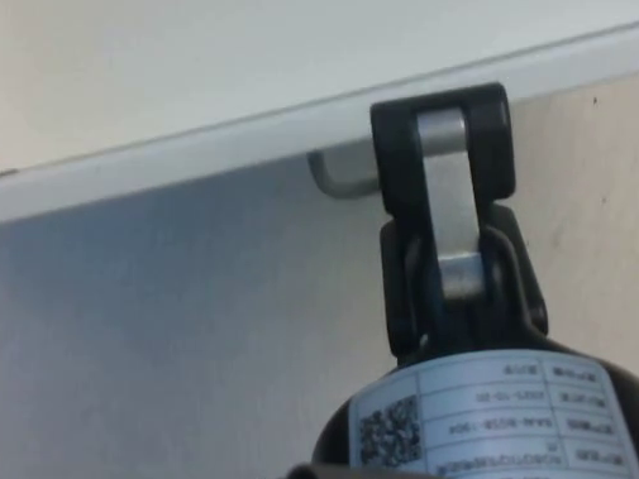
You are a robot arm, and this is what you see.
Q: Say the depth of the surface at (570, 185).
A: 475 mm
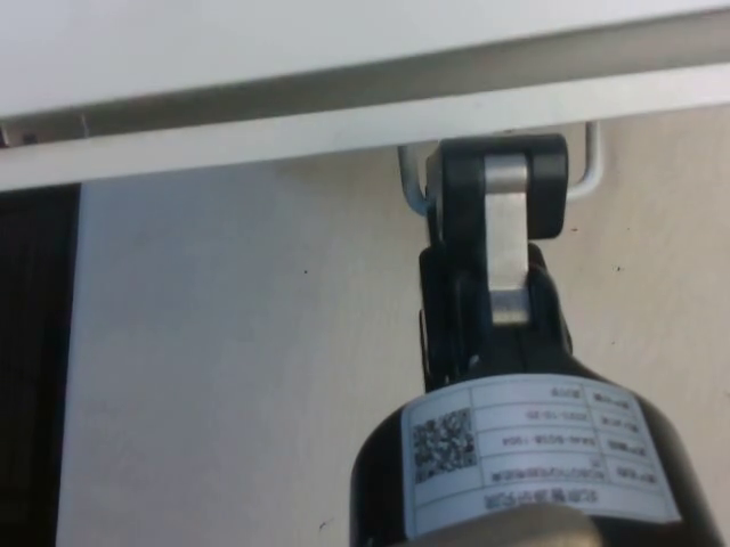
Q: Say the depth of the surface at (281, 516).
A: 594 mm
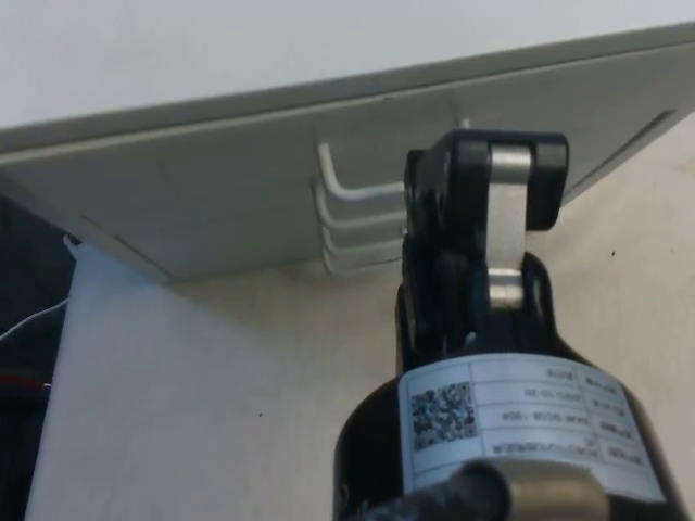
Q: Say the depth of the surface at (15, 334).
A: 1370 mm
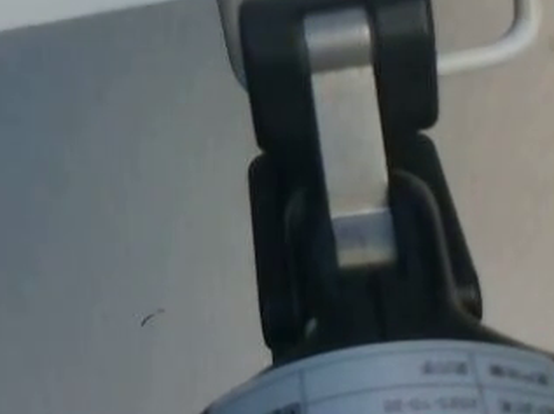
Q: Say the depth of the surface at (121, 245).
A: 556 mm
